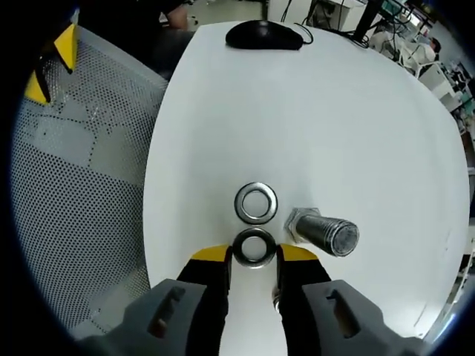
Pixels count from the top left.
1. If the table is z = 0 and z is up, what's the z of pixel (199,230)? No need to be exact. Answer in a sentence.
Relative to the table, the height of pixel (199,230) is 0 mm.
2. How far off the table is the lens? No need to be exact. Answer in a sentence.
The lens's height over the table is 133 mm.
